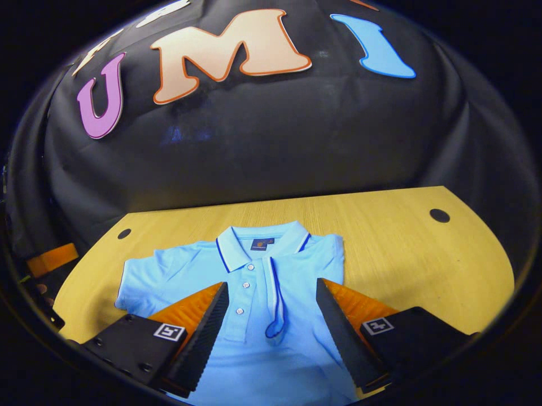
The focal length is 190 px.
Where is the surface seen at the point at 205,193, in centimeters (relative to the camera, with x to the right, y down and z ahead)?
(-16.7, -2.8, 44.2)

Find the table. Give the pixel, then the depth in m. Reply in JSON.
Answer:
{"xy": [416, 254], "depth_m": 0.217}

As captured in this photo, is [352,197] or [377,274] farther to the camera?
[352,197]

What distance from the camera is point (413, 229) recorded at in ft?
0.87

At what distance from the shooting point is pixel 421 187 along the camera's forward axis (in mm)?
421

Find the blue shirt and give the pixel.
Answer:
(248, 361)

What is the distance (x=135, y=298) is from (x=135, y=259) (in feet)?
0.39

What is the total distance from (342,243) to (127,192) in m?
0.56

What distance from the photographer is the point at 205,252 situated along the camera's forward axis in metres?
0.32

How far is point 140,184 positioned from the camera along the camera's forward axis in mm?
392

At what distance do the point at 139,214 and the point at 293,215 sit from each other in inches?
18.87

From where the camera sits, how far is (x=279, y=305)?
194mm

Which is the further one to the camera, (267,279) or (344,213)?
(344,213)

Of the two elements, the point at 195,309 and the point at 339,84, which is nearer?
the point at 195,309

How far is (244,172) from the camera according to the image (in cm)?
40.8

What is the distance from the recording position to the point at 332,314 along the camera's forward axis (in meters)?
0.09

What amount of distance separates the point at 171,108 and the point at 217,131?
13.4 centimetres

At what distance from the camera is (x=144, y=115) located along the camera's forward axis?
0.959 feet

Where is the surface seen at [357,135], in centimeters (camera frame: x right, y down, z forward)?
(19.4, -17.3, 34.7)
